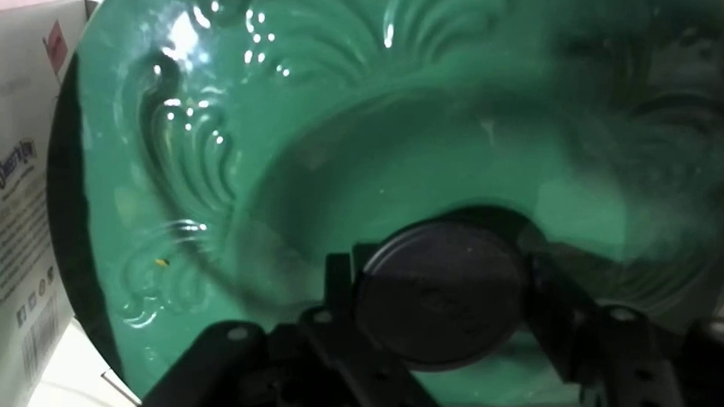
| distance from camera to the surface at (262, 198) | 0.158m |
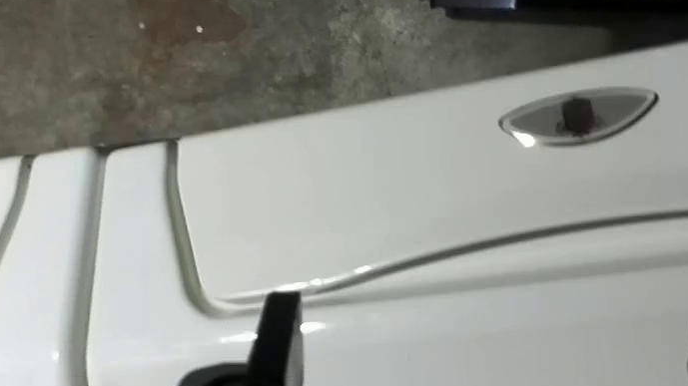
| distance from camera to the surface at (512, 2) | 1.207m |
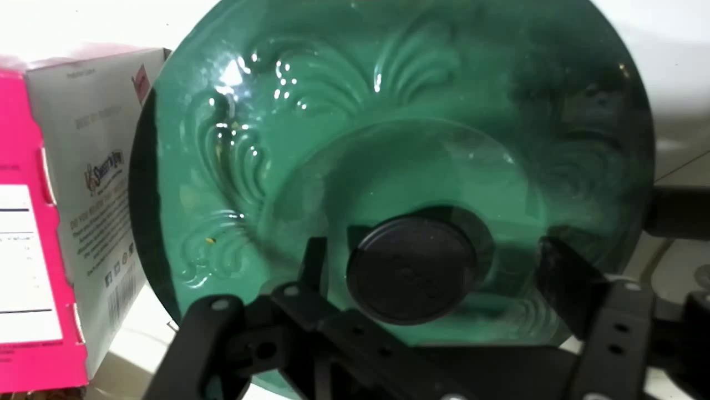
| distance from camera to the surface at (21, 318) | 0.147m |
